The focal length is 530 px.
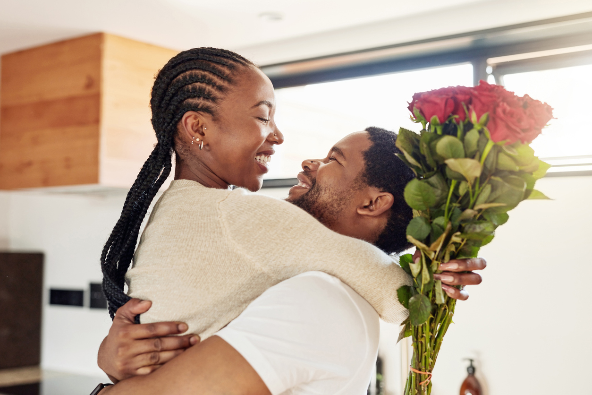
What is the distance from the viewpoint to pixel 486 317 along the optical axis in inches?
89.9

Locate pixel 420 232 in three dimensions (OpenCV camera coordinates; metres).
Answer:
(0.21, 0.06, 0.88)

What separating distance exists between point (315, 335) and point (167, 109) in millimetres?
554

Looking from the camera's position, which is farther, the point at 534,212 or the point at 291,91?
the point at 291,91

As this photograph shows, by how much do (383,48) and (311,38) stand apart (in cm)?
42

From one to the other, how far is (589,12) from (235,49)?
5.70ft

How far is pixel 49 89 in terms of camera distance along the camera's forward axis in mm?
2711

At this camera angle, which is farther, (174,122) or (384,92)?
(384,92)

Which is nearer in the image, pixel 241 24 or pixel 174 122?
pixel 174 122

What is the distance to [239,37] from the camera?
2.74m

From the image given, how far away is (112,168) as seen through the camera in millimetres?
2559

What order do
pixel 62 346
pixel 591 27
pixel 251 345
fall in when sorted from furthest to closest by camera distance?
pixel 62 346 > pixel 591 27 > pixel 251 345

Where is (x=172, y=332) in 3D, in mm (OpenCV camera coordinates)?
(-197, 216, 844)

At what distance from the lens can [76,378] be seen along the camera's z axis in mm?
3027

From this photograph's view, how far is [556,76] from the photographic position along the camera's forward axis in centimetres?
233

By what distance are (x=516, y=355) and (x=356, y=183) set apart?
1.47 metres

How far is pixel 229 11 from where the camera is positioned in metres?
2.35

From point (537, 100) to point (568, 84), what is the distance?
1683 millimetres

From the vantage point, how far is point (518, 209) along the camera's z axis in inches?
88.7

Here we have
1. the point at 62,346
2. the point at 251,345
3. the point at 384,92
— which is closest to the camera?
the point at 251,345

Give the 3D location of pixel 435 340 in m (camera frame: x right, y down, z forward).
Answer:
(0.26, 0.27, 0.98)

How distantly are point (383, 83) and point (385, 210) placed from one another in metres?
1.73

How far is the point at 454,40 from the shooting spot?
2.42 meters
